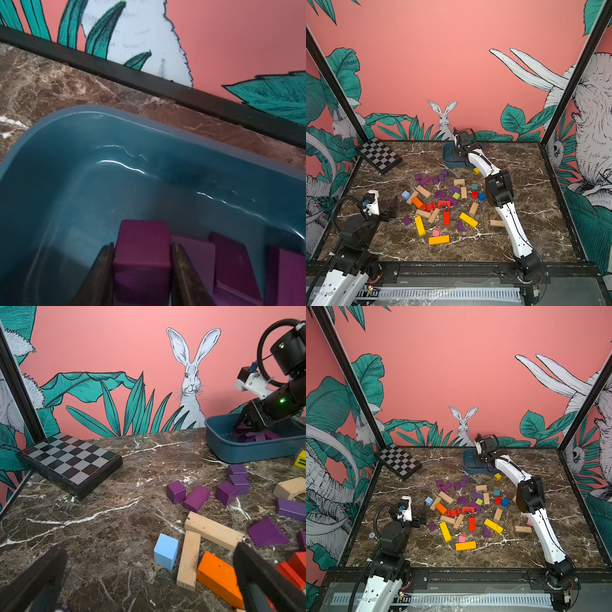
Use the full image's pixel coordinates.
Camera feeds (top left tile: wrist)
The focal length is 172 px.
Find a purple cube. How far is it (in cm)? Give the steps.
Location: (142, 254)
Edges: (113, 261), (171, 264)
Size in the image = √((171 - 113)² + (264 - 261)²) = 58 px
Physical size ≈ 2.7 cm
Depth = focal length · physical size / size in the image = 172 · 2.7 / 58 = 8.0 cm
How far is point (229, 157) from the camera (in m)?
0.10
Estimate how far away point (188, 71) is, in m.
0.20
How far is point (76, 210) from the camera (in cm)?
14.9
